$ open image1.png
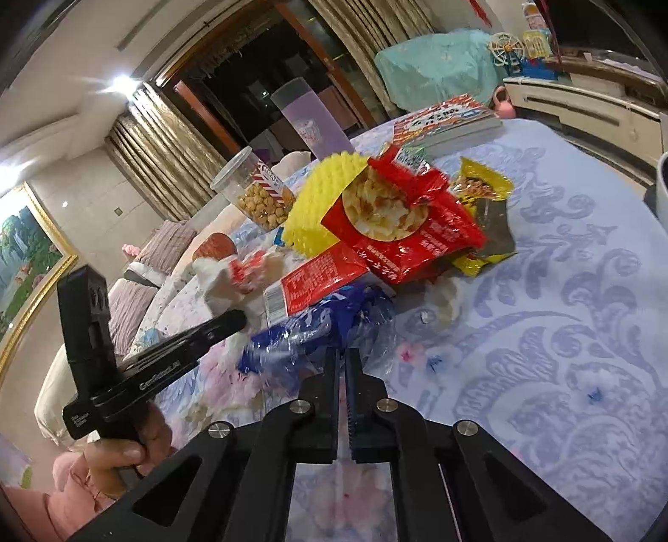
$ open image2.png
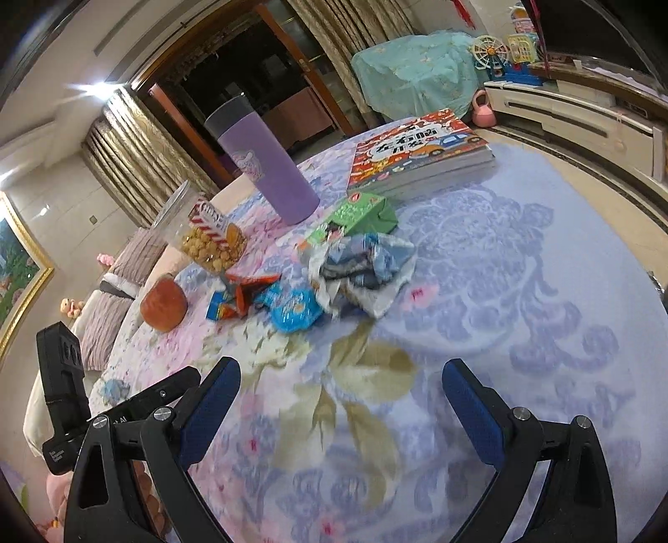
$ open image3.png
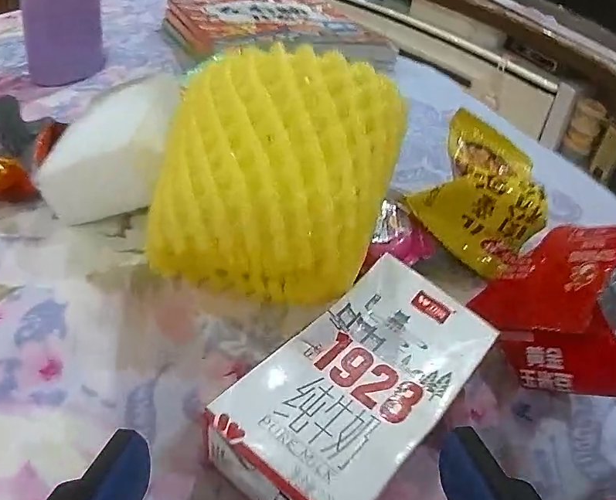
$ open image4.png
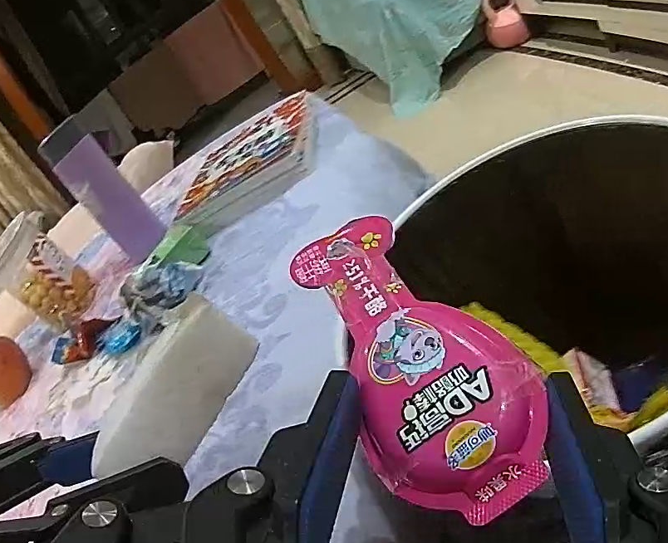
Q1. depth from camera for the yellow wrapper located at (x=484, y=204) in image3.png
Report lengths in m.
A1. It's 0.183 m away.

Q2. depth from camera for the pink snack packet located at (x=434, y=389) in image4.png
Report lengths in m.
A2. Close to 0.111 m.

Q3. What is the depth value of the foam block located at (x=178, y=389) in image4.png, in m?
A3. Its depth is about 0.164 m.

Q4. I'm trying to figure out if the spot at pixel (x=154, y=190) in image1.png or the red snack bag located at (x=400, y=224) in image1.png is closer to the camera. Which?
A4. The red snack bag located at (x=400, y=224) in image1.png.

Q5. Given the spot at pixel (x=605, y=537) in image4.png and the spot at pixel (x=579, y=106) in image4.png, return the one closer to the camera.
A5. The spot at pixel (x=605, y=537) in image4.png is closer.

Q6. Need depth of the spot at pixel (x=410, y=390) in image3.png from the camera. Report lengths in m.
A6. Its depth is about 0.124 m.

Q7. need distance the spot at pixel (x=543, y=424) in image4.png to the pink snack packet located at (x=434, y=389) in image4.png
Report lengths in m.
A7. 0.025 m or so.

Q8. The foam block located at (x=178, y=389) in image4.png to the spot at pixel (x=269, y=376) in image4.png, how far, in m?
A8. Straight line: 0.114 m.

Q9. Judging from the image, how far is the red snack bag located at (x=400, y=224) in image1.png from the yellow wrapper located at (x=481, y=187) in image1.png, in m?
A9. They're about 0.065 m apart.

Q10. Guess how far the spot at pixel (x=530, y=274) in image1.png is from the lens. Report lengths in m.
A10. About 0.117 m from the camera.

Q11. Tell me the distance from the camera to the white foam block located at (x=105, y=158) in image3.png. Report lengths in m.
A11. Maybe 0.167 m.

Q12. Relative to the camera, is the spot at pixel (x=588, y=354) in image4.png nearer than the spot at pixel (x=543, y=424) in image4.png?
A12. No.

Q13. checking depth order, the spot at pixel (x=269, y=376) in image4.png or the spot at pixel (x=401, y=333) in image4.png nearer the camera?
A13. The closer one is the spot at pixel (x=401, y=333) in image4.png.

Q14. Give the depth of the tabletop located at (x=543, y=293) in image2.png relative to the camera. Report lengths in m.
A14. 0.110 m, roughly.

